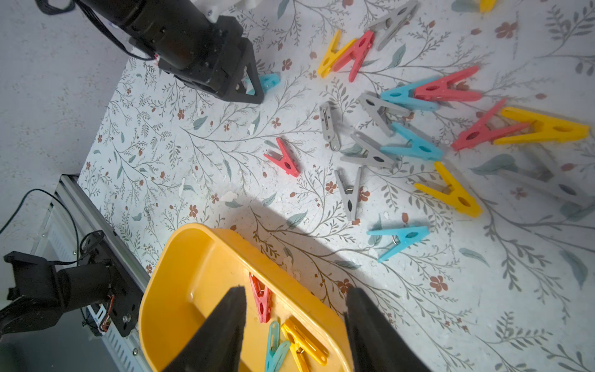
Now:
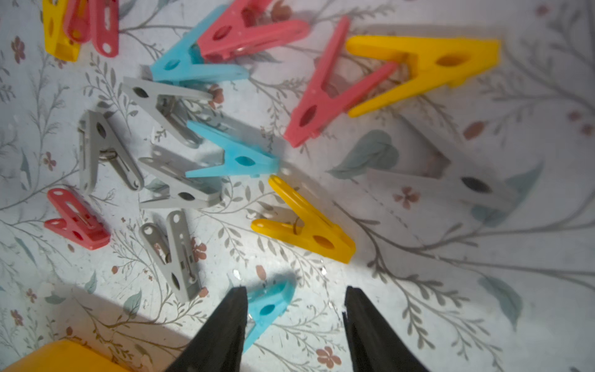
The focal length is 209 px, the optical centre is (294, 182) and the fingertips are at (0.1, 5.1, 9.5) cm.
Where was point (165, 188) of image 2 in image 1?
[362, 152]
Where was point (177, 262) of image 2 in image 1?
[356, 194]
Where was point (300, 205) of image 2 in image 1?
[454, 179]
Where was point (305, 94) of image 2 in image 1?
[473, 125]
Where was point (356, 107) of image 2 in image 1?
[499, 139]
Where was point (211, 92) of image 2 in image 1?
[410, 112]
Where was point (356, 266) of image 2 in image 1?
[475, 226]
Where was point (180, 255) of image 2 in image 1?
[358, 191]
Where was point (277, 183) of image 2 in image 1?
[440, 165]
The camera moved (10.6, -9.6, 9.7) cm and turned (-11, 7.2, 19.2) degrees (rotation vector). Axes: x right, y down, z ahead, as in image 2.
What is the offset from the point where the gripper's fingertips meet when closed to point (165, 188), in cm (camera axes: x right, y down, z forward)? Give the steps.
Same point in image 1: (362, 152)
Lens distortion: small
With the camera's turn undone = (362, 152) rotated by (11, -7.2, -19.2) degrees = (317, 94)
Shift in x = 317 - 165 = 152 px
Pixels from centre = 317 - 294 = 23 px
Depth = (focal length * move right - pixels from centre * move ahead) / shift = (209 * 10.6 - 23 * 9.7) / 152 = (2215.4 - 223.1) / 152 = 1992.3 / 152 = 13.1 cm
Right of the camera = (x - centre x) * depth / focal length = (165 - 294) * 13.1 / 209 = -8.1 cm
Down from the camera = (y - centre y) * depth / focal length = (188 - 182) * 13.1 / 209 = 0.4 cm
From the fingertips = (right, down, depth) - fingertips = (-8.1, 0.4, 13.1) - (0.1, 5.1, 9.5) = (-8.2, -4.7, 3.6) cm
Is that point where the fingertips would close? no
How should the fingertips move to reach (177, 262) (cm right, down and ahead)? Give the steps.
Same point in image 1: (356, 194)
Lens distortion: small
With the camera's turn undone = (356, 194) rotated by (11, -7.2, -19.2) degrees = (323, 138)
Shift in x = 323 - 177 = 146 px
Pixels from centre = 323 - 294 = 29 px
Depth = (focal length * move right - pixels from centre * move ahead) / shift = (209 * 10.6 - 29 * 9.7) / 146 = (2215.4 - 281.3) / 146 = 1934.1 / 146 = 13.2 cm
Right of the camera ≈ -7.4 cm
Down from the camera ≈ 4.8 cm
From the fingertips = (right, down, depth) - fingertips = (-7.4, 4.8, 13.2) - (0.1, 5.1, 9.5) = (-7.5, -0.3, 3.7) cm
Is that point where the fingertips would close? no
